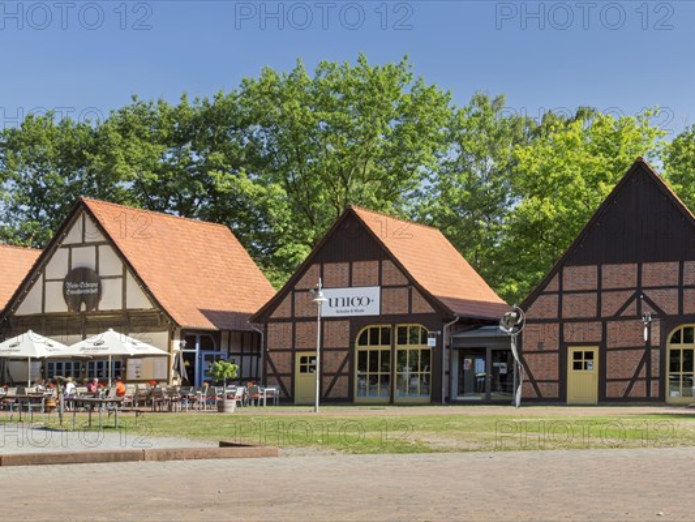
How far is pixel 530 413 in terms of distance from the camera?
1174 inches

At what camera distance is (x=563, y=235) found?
166ft

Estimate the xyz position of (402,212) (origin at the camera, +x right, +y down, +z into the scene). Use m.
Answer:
(2.48, -2.21, 55.47)

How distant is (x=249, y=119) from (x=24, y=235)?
13512mm

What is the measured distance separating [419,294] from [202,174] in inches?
789

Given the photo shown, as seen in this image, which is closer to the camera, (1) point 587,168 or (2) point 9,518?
(2) point 9,518

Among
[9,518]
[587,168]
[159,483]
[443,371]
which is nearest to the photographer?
[9,518]

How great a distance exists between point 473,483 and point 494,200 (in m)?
45.0

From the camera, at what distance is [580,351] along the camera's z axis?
3773 centimetres

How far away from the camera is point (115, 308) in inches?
1767

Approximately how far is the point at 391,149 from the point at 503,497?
4227 centimetres

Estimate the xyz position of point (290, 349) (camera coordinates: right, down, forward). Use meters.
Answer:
(-2.00, 3.07, 42.78)

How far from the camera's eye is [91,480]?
537 inches

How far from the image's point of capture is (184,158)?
57661mm

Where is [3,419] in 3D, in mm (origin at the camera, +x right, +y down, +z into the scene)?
(-7847, 3612, 28036)

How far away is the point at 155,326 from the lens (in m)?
43.7

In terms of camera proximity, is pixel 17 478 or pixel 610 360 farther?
pixel 610 360

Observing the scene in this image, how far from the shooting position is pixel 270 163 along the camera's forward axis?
56.0 m

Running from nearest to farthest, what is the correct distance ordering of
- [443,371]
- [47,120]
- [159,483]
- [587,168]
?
[159,483], [443,371], [587,168], [47,120]

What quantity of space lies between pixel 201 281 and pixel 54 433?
2511 centimetres

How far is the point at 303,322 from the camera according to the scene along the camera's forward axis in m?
42.5

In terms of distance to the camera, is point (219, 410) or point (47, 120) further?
point (47, 120)

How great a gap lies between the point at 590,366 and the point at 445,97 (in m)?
20.7
